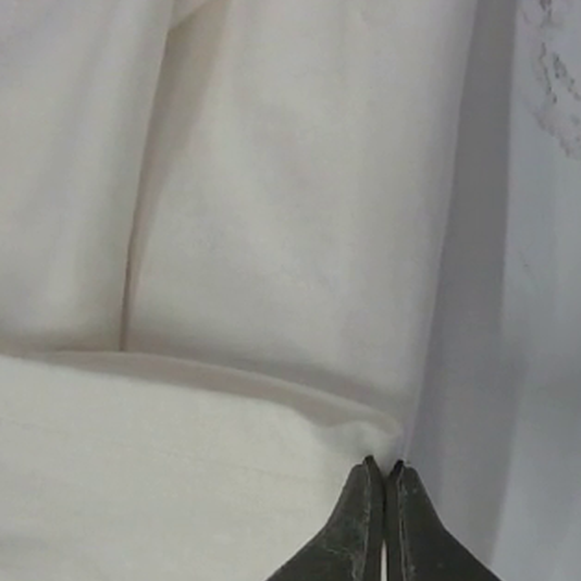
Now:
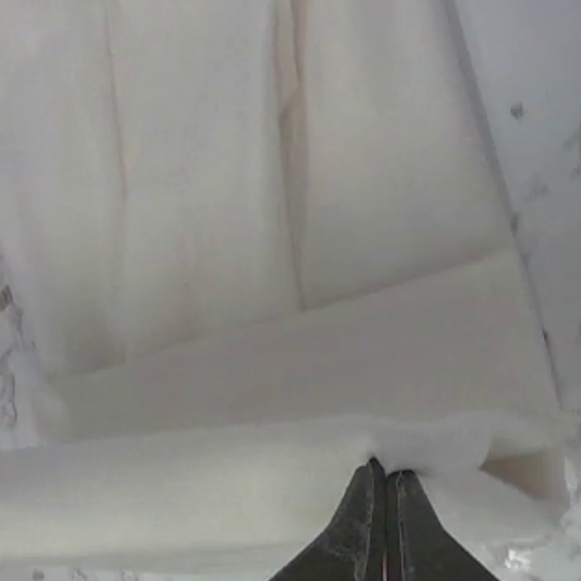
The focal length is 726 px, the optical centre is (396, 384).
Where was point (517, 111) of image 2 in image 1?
out of view
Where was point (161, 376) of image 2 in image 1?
out of view
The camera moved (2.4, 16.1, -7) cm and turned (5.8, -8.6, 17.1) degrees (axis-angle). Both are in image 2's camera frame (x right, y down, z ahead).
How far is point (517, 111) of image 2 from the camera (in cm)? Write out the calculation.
Same point in image 1: out of view, so can't triangulate
Depth by eye ≈ 24.9 cm
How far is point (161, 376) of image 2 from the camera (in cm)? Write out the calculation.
Same point in image 1: out of view, so can't triangulate
Depth by eye ≈ 34.2 cm
